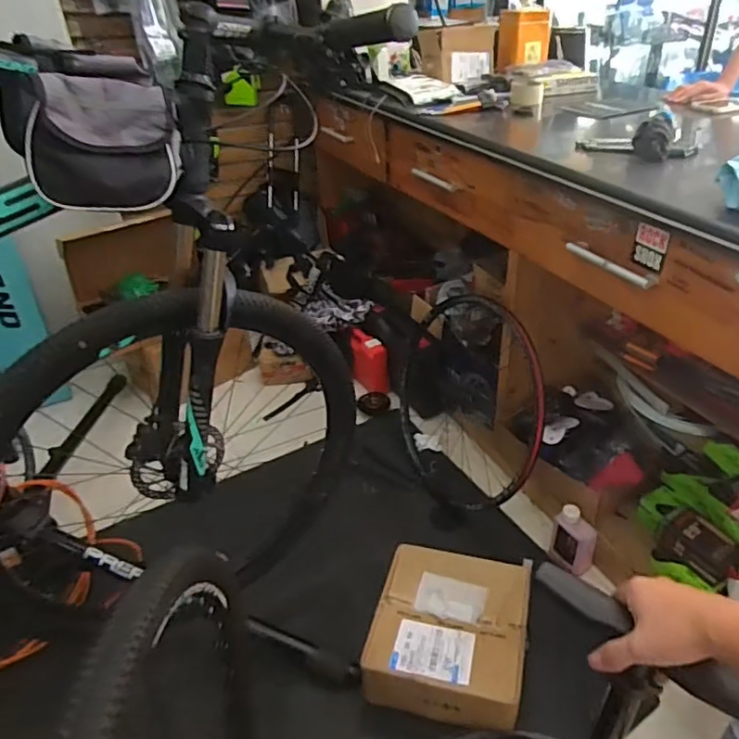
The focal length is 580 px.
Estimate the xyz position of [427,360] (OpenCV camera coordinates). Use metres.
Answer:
(0.172, -0.029, 1.646)

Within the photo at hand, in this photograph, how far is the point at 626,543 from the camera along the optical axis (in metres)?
1.280

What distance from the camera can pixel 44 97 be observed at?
63.5cm

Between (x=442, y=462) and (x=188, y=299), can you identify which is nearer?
(x=188, y=299)

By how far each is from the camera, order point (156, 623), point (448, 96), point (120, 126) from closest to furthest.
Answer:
point (156, 623) < point (120, 126) < point (448, 96)

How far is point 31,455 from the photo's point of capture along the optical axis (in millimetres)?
1540

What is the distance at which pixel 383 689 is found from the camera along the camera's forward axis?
1.036 m

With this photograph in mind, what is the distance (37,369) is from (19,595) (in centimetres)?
68.5

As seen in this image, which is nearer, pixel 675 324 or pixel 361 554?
pixel 675 324

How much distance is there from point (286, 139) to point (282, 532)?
1.546 m

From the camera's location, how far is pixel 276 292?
218.3 cm

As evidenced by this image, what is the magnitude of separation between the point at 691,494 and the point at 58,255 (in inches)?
74.71

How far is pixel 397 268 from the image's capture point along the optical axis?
73.75 inches

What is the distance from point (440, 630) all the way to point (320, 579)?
260mm

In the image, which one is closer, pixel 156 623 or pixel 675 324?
pixel 156 623

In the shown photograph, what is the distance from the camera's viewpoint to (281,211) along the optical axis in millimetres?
2232

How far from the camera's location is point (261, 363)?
206.6cm

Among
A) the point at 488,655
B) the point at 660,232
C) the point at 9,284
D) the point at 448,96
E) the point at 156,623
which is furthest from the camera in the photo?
the point at 9,284

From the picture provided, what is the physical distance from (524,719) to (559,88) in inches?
61.06

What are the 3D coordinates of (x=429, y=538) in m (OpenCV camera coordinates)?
(0.142, 0.382, 1.329)

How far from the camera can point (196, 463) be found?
0.912 meters

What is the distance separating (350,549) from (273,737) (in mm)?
359

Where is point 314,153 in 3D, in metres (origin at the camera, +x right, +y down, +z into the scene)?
(-0.212, -0.865, 2.288)
